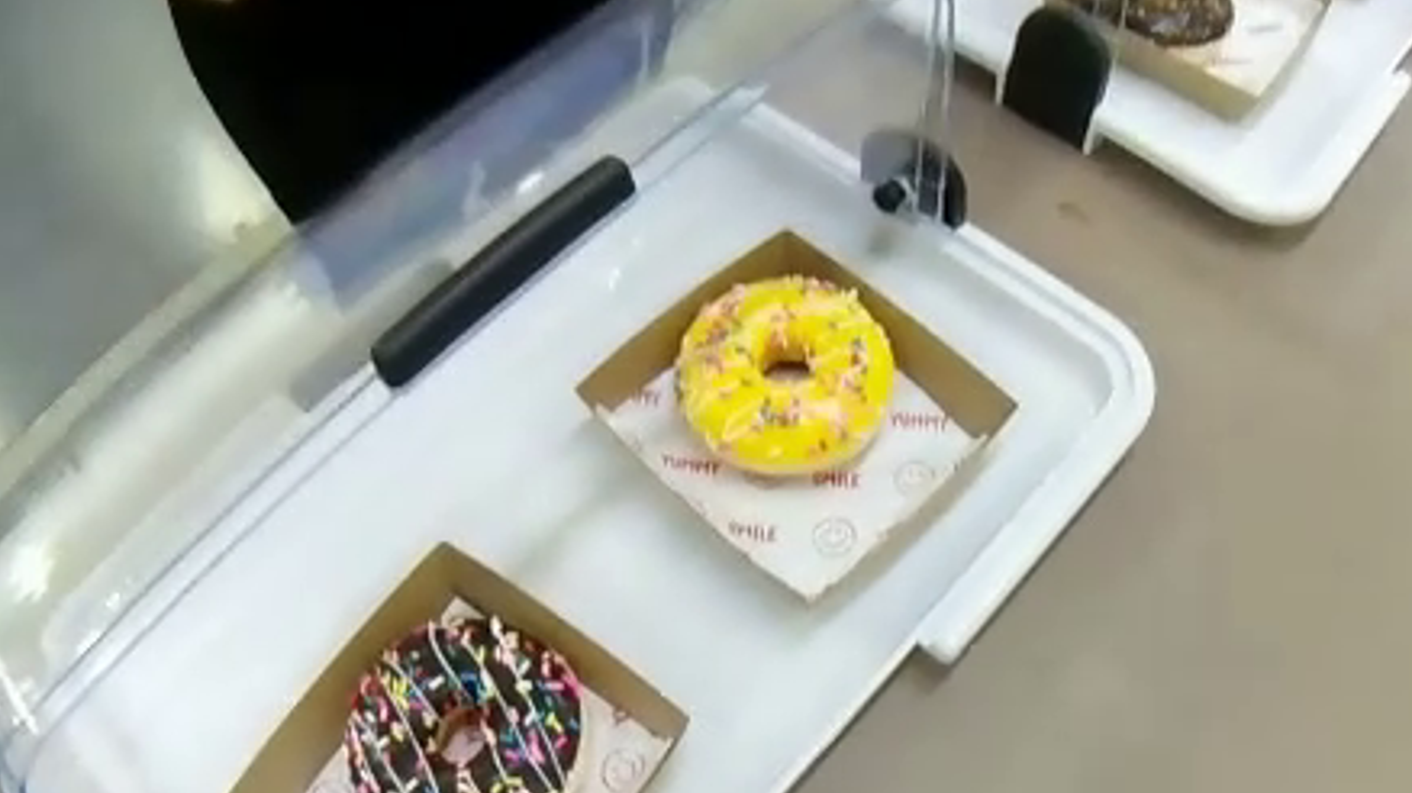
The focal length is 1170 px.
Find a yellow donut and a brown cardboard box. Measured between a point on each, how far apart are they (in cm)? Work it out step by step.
Yellow donut: at (784, 369), depth ~ 51.2 cm
Brown cardboard box: at (772, 520), depth ~ 48.6 cm
Gap across the image ~ 6.7 cm
Depth gap = 51.2 - 48.6 = 2.6 cm
Distance = sqrt(gap across the image**2 + depth gap**2) = sqrt(6.7**2 + 2.6**2) = 7.2 cm
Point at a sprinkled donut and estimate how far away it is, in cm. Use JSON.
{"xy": [462, 733], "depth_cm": 40.2}
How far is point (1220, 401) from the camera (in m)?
0.536
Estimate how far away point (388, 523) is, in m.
0.482
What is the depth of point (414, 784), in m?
0.394
